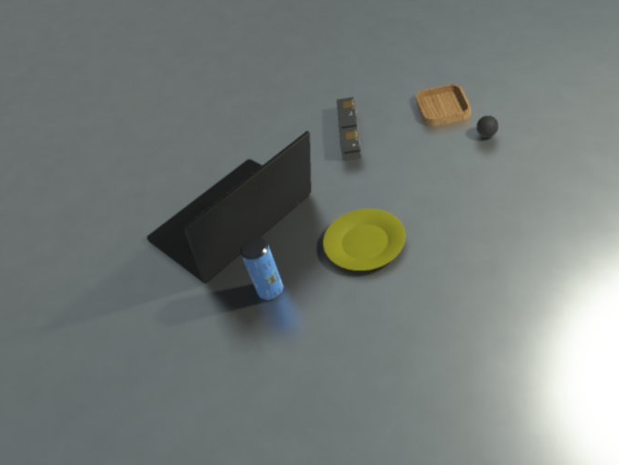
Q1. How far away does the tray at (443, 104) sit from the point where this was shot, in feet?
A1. roughly 4.9 feet

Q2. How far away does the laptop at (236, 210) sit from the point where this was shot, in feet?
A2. roughly 3.8 feet

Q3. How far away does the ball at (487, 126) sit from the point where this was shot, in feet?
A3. roughly 4.4 feet

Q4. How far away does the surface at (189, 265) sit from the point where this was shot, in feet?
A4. roughly 4.1 feet

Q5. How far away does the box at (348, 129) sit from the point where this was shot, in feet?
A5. roughly 4.7 feet

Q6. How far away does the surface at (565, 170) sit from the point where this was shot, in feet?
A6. roughly 4.1 feet

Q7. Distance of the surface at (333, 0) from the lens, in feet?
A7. roughly 6.6 feet

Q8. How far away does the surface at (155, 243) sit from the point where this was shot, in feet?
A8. roughly 4.4 feet

